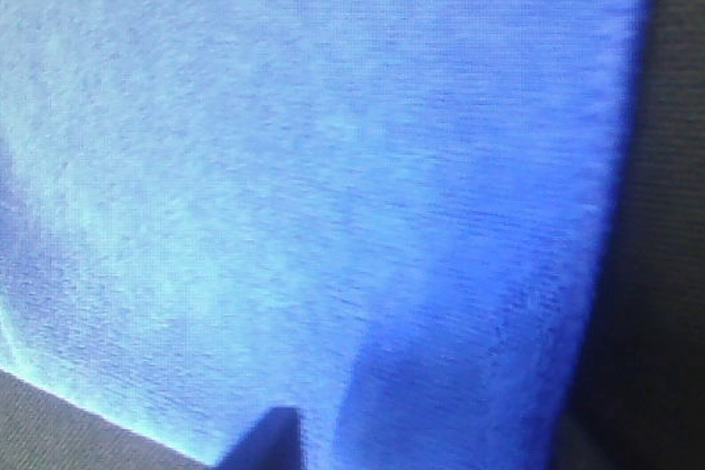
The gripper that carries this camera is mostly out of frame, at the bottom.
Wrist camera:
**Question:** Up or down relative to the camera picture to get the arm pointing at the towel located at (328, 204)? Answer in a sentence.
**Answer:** It has to go up to point at the towel located at (328, 204).

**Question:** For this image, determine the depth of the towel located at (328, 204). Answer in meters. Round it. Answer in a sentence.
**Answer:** It's roughly 0.13 m from the lens.

